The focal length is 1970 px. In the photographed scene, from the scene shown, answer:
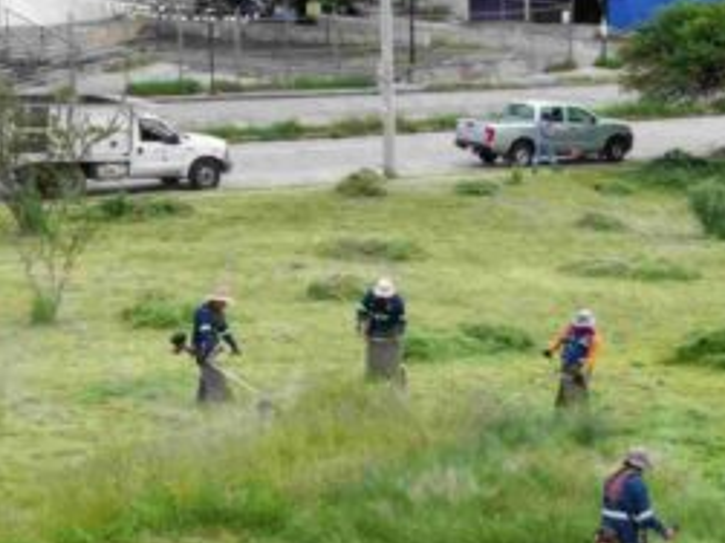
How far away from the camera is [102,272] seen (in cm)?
2679

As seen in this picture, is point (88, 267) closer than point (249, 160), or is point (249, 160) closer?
point (88, 267)

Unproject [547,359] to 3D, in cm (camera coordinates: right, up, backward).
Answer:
(201, -96, -2130)

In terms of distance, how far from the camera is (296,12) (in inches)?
2504

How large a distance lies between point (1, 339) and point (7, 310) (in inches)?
67.2

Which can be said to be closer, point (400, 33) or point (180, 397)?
point (180, 397)

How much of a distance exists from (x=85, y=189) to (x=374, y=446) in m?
15.6

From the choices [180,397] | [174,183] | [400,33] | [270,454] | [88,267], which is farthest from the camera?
[400,33]

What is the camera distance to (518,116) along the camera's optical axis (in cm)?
3963

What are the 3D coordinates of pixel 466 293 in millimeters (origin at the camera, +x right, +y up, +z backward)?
(1351, -280, -25377)

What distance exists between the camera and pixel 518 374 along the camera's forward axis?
2064cm

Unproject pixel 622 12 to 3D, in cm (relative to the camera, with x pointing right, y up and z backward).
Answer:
(876, 870, -6601)

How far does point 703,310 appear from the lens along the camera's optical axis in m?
24.4

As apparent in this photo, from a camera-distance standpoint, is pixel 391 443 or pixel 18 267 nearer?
pixel 391 443

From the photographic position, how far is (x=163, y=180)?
118 ft

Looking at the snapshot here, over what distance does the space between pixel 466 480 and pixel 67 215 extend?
1425 cm

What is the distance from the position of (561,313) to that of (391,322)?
18.6 ft

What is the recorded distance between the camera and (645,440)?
17581 millimetres

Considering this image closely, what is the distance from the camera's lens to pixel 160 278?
1043 inches

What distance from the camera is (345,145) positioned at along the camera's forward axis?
41.9m

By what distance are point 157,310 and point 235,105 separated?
82.3 feet

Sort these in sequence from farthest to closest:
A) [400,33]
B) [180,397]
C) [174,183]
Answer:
[400,33] → [174,183] → [180,397]

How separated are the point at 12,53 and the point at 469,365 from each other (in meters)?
33.2
